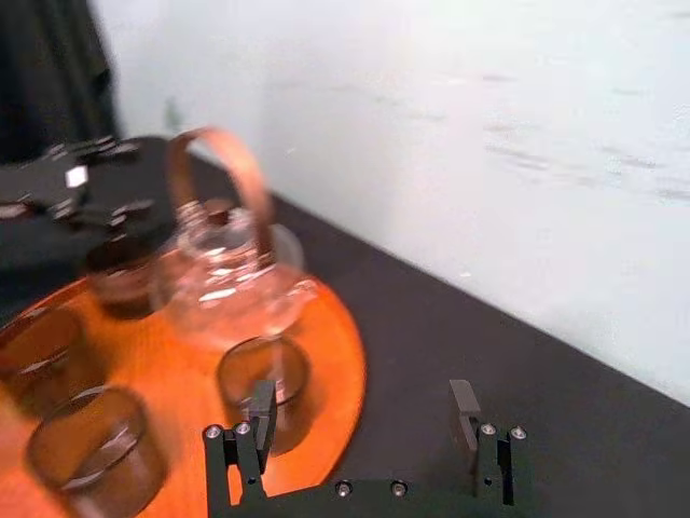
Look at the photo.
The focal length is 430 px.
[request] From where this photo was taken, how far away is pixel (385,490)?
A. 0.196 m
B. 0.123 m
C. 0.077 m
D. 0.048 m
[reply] B.
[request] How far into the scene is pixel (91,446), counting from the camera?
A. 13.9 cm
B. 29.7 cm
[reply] B.
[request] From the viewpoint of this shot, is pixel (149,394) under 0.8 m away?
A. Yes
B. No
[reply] A.
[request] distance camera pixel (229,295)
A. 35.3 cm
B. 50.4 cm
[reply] A.
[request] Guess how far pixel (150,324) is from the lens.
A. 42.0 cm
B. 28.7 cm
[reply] A.
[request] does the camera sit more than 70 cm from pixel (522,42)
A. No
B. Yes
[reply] A.
